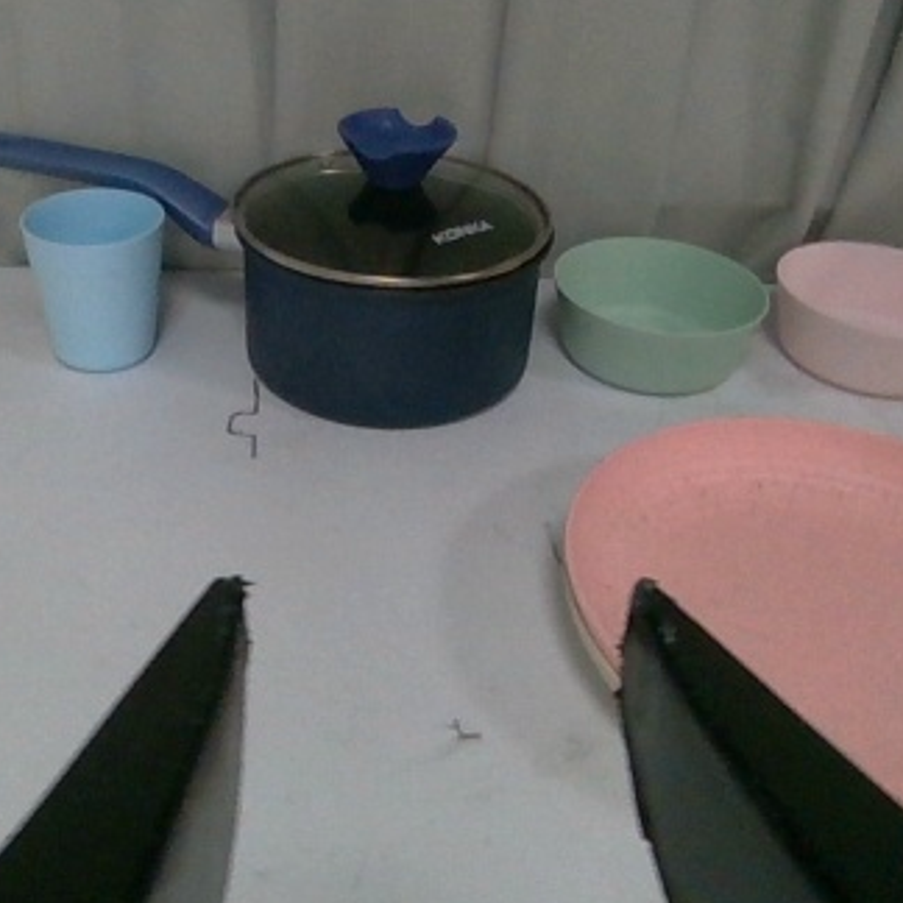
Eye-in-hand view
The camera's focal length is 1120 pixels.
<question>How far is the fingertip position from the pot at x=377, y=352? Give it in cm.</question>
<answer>44.5 centimetres</answer>
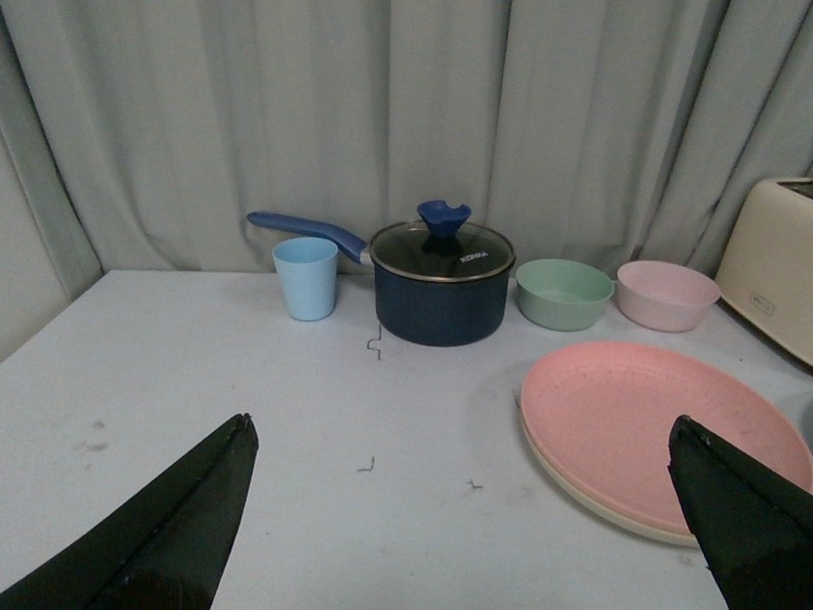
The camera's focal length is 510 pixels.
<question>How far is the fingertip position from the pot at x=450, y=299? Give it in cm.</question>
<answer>43.7 centimetres</answer>
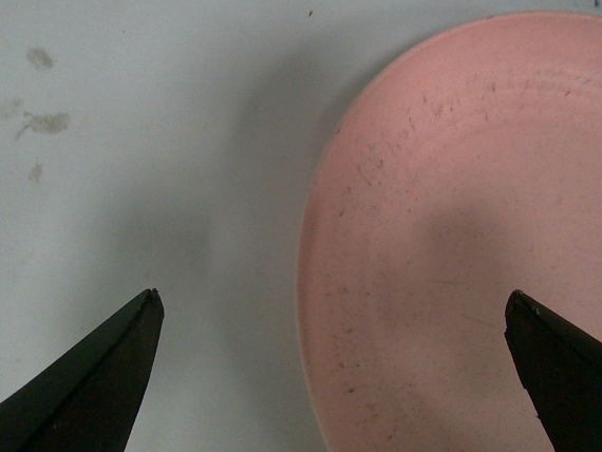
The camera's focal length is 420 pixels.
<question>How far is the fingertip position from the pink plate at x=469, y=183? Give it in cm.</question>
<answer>10.5 centimetres</answer>
